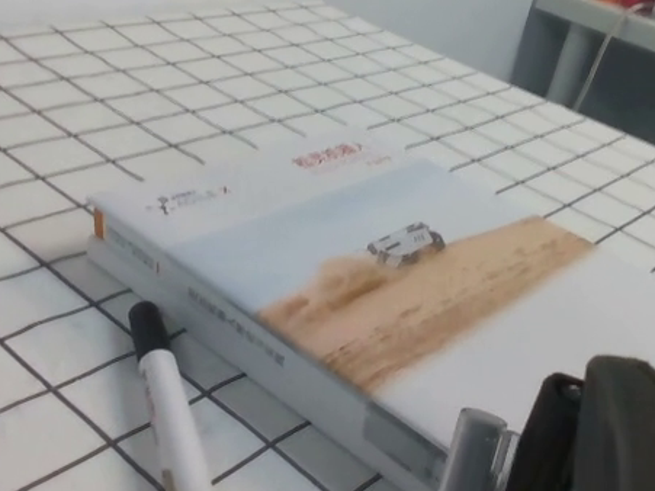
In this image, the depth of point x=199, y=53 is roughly 73.6 cm.
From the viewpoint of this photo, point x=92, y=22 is 74.4 cm away.
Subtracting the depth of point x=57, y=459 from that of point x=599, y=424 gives -23.0 cm.
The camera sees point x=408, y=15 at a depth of 108.8 cm.
